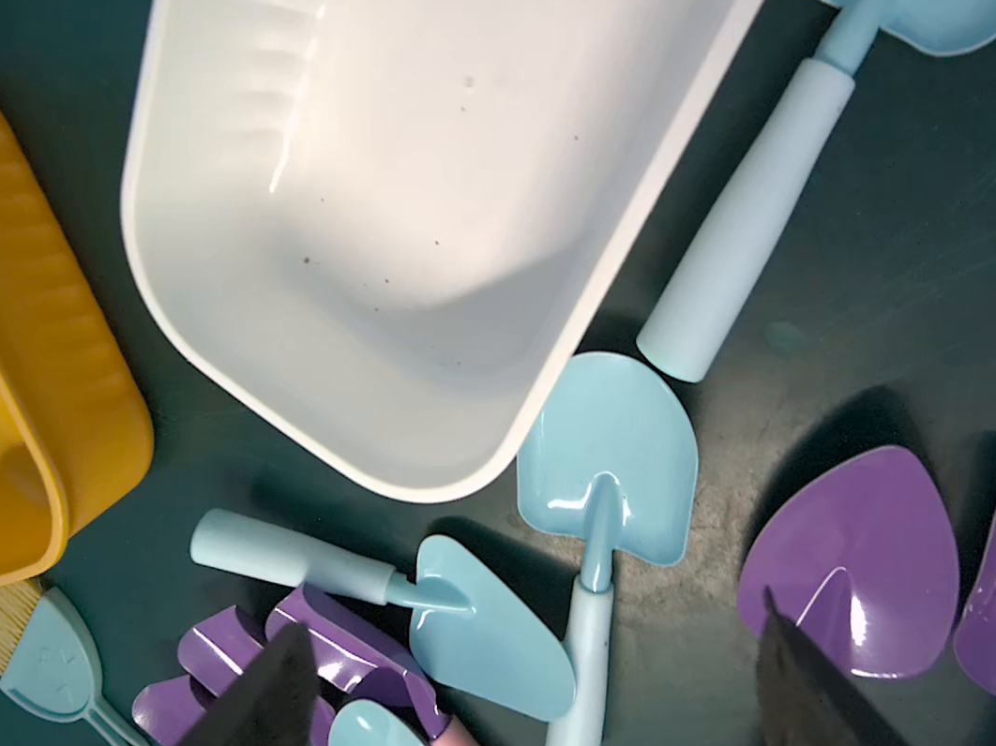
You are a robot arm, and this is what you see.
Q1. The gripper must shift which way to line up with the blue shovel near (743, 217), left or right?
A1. right

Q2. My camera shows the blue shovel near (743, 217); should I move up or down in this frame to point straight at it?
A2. up

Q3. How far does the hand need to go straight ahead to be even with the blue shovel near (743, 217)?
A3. 129 millimetres

